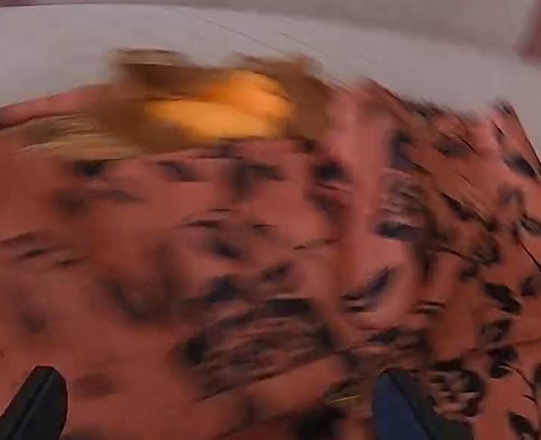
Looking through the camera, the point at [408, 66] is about 452 millimetres away.
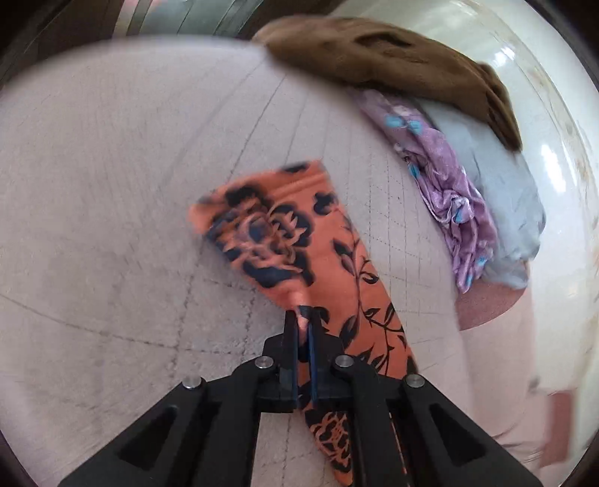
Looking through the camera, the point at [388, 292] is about 223 millimetres away.
